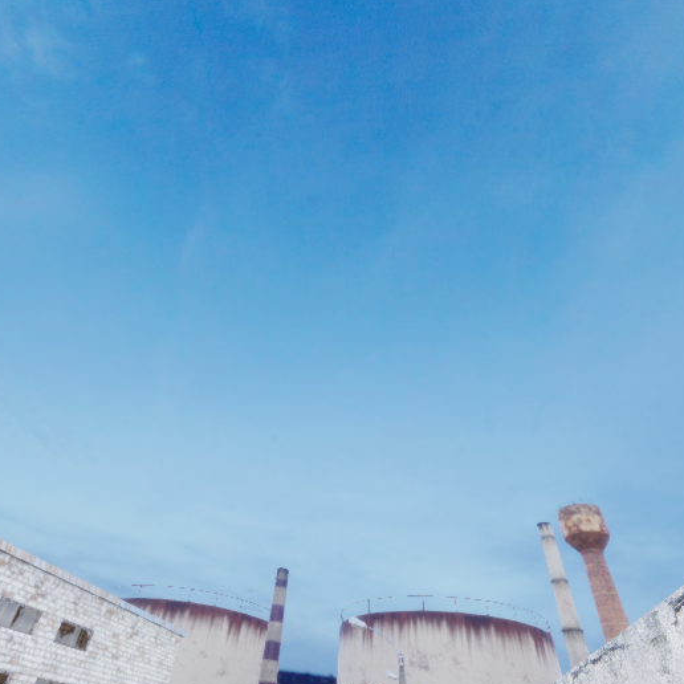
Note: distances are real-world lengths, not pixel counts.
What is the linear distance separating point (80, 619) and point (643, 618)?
27.4 m

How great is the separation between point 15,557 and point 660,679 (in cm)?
2478

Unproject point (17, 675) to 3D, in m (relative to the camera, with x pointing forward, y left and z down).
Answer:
(18.97, 15.53, 15.97)

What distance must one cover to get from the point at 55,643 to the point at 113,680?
6.27m

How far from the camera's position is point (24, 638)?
19476mm

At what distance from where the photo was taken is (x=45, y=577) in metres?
21.0

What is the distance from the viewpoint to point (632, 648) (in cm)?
864

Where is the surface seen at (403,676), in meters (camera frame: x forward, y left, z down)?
(18.16, -2.58, 14.62)

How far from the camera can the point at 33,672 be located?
1977 centimetres

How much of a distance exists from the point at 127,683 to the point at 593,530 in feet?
255

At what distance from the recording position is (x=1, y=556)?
18814 mm

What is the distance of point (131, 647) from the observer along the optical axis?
26.6 meters

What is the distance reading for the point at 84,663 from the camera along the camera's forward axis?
74.7 feet

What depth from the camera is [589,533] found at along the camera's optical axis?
251 feet

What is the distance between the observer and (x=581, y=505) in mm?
79718

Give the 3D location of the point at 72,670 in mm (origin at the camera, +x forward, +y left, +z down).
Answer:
(21959, 14874, 18059)

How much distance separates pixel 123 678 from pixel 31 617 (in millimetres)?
7094
